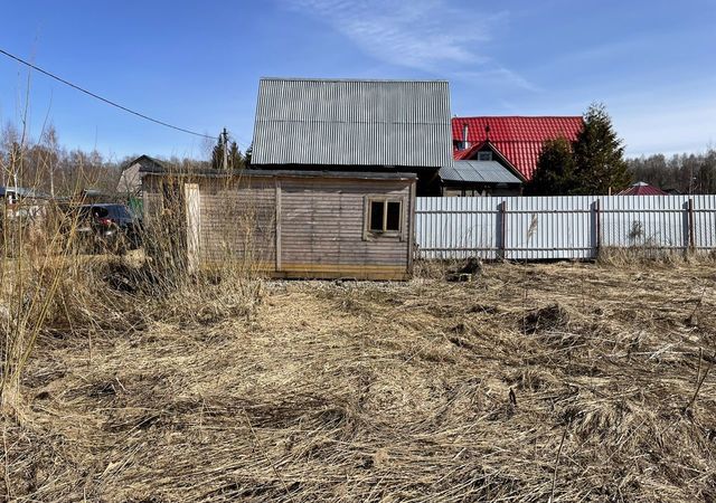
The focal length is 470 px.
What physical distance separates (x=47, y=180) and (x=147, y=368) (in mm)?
1992

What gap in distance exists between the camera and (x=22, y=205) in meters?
4.14

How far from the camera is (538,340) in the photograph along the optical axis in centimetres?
582

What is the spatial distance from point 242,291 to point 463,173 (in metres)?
15.6

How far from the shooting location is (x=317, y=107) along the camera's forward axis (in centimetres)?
1980

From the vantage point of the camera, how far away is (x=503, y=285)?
1021 cm

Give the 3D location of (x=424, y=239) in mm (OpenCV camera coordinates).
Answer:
(2020, -356, 14391)

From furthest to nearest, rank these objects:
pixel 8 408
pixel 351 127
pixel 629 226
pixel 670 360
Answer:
pixel 351 127 → pixel 629 226 → pixel 670 360 → pixel 8 408

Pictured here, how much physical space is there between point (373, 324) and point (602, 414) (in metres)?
3.46

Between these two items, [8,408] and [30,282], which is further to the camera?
[30,282]

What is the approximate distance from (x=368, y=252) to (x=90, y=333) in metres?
6.05

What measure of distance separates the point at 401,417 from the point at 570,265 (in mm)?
11813

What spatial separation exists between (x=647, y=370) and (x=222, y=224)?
18.2 feet

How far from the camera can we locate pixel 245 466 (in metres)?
2.95

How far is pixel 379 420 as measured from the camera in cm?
362

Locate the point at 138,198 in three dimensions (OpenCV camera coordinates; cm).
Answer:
(-318, -77, 686)

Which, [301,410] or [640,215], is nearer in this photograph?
[301,410]

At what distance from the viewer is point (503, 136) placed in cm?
3072

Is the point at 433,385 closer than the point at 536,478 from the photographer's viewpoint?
No

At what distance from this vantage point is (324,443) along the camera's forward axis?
10.6ft

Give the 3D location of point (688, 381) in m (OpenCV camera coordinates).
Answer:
(3.08, 1.21, 4.41)

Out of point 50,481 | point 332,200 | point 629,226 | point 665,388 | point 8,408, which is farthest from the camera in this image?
point 629,226

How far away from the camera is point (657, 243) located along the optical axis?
14.5 metres
